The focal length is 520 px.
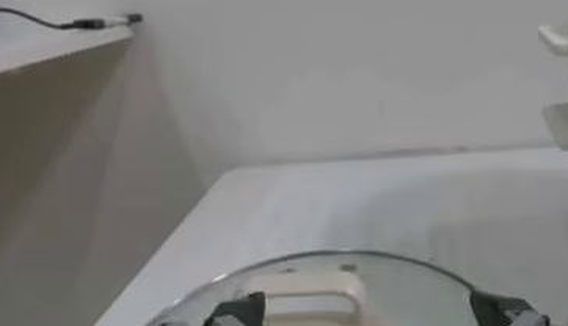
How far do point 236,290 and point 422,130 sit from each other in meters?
0.358

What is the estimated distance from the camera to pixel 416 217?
51.5cm

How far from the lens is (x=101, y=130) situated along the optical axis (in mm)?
793

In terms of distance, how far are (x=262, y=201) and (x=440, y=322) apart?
0.294m

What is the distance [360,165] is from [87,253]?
0.485 metres

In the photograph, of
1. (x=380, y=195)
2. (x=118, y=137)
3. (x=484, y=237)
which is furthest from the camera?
(x=118, y=137)

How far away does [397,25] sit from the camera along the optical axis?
2.103 feet

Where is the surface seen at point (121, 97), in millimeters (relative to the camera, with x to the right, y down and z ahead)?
(-229, -92, 769)

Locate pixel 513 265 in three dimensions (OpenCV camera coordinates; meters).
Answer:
(0.193, 0.086, 0.411)

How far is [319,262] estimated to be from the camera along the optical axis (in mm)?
451

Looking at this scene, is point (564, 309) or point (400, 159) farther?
point (400, 159)

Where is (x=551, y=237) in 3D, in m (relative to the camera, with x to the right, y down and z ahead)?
(0.242, 0.067, 0.440)

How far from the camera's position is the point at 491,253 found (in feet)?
1.426

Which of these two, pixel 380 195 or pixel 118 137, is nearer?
pixel 380 195

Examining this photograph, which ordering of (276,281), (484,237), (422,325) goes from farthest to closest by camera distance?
(484,237), (422,325), (276,281)

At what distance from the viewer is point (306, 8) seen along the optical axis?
0.664 metres

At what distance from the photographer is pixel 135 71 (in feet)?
2.463

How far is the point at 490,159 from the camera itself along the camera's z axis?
626 millimetres

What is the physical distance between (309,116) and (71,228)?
17.28 inches

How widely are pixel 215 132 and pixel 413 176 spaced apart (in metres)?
0.292

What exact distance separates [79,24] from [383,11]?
0.376 meters

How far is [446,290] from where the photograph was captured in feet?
1.262

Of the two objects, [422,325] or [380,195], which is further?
[380,195]
